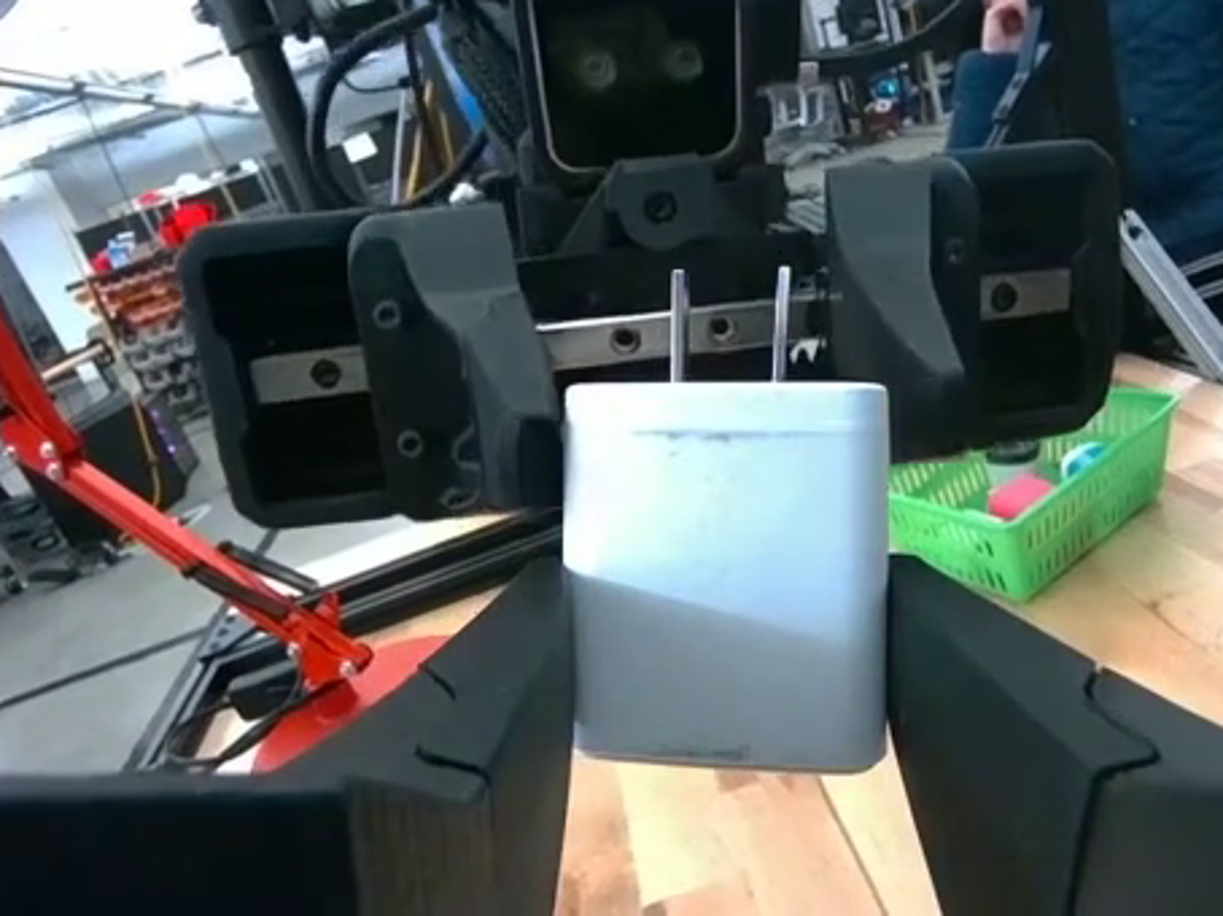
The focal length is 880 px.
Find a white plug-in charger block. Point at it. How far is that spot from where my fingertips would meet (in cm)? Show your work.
Where the fingertips would meet: at (738, 591), depth ≈ 11.0 cm
White plug-in charger block: at (723, 472), depth ≈ 9.6 cm
Ahead = object depth − fingertip depth = 9.6 − 11.0 = -1.4 cm
Right of the fingertips ≈ -0.3 cm
Down from the fingertips ≈ -1.5 cm
Straight-line distance = √(ahead² + right² + down²) = √((-1.4)² + (-0.3)² + (-1.5)²) = 2.1 cm
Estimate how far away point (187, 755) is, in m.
0.532
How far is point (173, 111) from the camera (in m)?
4.525
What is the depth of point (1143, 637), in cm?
39.7
